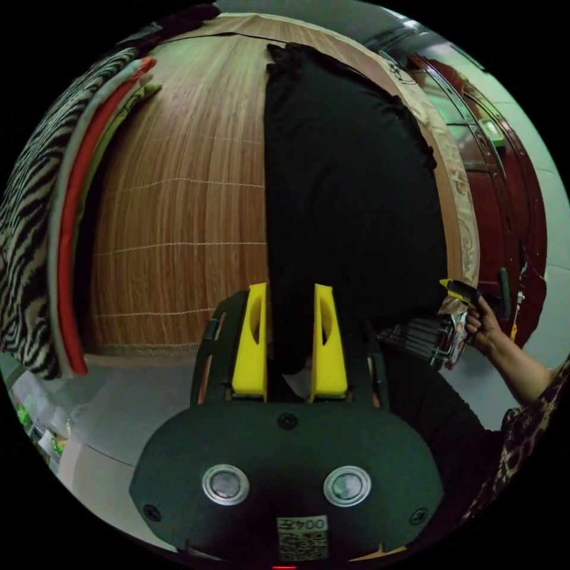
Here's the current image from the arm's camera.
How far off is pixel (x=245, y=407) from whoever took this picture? 4.8 centimeters.
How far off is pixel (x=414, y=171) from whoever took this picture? 15.9 centimeters.
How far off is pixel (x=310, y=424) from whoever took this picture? 4.4 centimeters.
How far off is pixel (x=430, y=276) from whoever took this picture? 18.2 centimeters.
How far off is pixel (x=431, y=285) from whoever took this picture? 18.4 centimeters.
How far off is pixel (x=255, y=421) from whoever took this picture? 4.4 centimeters.
